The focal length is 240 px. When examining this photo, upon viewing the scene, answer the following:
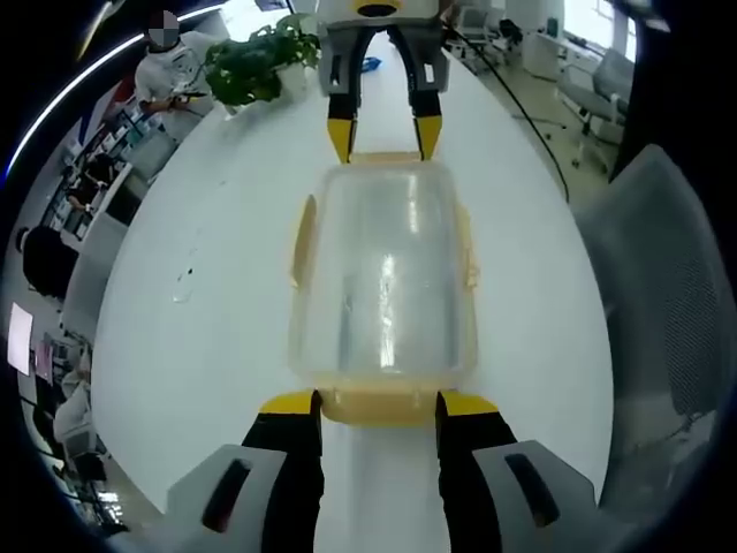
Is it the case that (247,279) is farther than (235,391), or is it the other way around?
(247,279)

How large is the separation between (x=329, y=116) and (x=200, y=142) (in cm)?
83.0

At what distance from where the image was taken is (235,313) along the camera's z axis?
0.273 meters

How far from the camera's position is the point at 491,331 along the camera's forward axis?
0.213 meters

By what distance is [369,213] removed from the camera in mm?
201

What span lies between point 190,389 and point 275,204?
305 millimetres

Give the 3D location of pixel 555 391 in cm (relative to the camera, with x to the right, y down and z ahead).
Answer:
(17.7, 11.2, 17.2)

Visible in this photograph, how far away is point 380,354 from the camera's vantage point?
185 mm

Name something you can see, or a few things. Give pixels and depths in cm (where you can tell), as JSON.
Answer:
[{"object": "table", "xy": [207, 346], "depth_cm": 26.1}, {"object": "plant", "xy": [256, 60]}, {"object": "container", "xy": [382, 282], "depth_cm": 19.8}]

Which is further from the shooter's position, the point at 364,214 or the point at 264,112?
the point at 264,112

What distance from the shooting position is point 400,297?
0.195m

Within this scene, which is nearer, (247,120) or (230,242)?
(230,242)

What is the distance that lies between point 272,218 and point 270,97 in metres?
0.462

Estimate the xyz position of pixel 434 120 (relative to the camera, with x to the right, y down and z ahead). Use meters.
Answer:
(0.046, -0.124, 0.161)

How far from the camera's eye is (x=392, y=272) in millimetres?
197

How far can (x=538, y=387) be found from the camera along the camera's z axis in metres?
0.179

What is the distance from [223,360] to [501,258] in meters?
0.349

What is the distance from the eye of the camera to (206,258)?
32.9 cm
